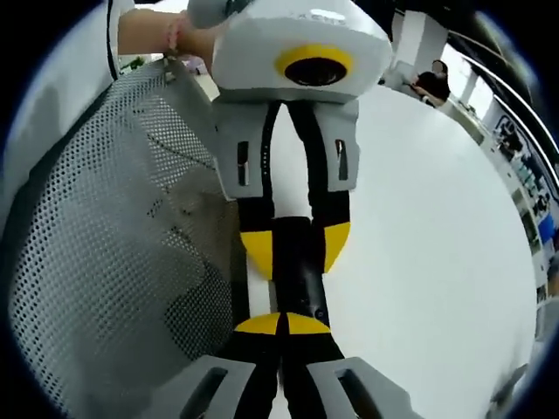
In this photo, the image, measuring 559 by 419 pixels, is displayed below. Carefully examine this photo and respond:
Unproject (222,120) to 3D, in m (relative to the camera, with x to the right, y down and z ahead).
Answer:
(-0.035, -0.062, 0.095)

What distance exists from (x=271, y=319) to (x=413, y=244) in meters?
0.180

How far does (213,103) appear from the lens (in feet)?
0.293

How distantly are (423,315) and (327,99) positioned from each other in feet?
0.705

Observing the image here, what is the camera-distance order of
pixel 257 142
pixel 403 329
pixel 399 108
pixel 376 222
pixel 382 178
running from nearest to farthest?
pixel 257 142 < pixel 403 329 < pixel 376 222 < pixel 382 178 < pixel 399 108

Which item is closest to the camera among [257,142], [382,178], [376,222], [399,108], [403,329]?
[257,142]

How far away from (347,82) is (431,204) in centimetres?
24.1

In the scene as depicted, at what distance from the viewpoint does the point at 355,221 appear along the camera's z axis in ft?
0.606

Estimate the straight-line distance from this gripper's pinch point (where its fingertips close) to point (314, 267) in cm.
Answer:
3.5

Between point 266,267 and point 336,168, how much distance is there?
0.298ft

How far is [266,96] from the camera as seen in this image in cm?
8.5

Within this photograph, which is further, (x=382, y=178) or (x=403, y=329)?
(x=382, y=178)

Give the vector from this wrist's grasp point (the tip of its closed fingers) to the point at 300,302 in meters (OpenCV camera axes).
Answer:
(0.005, 0.007, 0.009)

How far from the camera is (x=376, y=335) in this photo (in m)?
0.127

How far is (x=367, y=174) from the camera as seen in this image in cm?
22.2

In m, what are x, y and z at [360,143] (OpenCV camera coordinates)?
(0.129, -0.129, 0.257)

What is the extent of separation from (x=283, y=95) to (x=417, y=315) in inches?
8.79

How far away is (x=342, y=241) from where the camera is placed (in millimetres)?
137

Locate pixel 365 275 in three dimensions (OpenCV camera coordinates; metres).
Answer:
(0.081, 0.049, 0.156)

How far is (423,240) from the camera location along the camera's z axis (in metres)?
0.176

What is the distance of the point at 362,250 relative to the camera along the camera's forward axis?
0.553 ft

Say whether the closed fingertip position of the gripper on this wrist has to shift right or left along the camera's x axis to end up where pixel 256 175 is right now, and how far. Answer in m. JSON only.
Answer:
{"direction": "left", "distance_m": 0.026}

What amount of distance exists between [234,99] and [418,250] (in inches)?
9.04

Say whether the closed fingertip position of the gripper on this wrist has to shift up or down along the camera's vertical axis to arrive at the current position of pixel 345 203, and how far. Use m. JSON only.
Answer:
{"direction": "up", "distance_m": 0.070}

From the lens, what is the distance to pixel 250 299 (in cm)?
14.4

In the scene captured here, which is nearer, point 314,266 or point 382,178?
point 314,266

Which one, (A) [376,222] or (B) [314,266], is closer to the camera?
(B) [314,266]
